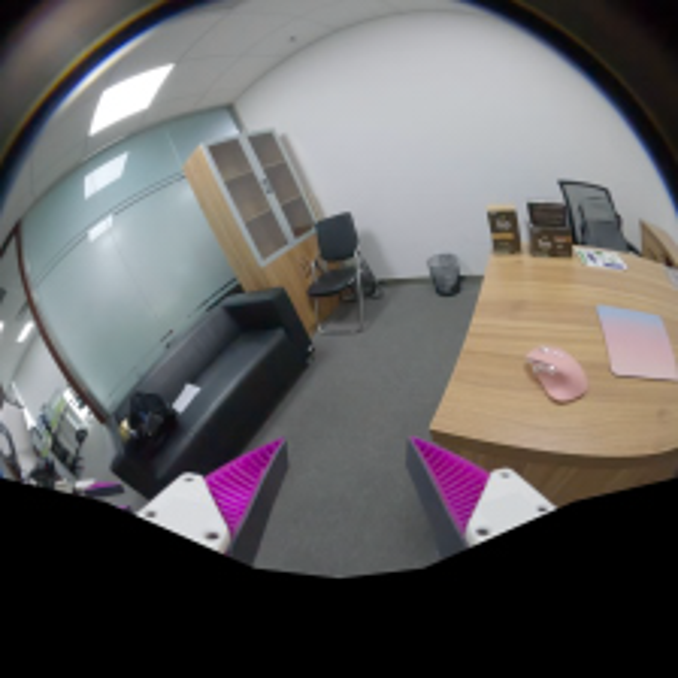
**Question:** Does the photo show a small bin? (Y/N)
**Answer:** Y

**Question:** Tell me which of pixel (x=452, y=467) and pixel (x=149, y=204) is more distant from the lens. Answer in a sentence.
**Answer:** Seen from the camera, of pixel (x=452, y=467) and pixel (x=149, y=204) the further one is pixel (x=149, y=204).

**Question:** Give a pixel on the wooden cabinet, and its distance along the optical axis in feet.
**Answer:** (x=255, y=207), 6 feet

**Question:** At which pixel can you see a wooden desk, and how far away, in feet?
**Answer:** (x=516, y=416), 1 foot

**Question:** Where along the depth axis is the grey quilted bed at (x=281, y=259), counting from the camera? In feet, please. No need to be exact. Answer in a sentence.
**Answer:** I don't see any grey quilted bed in this image.

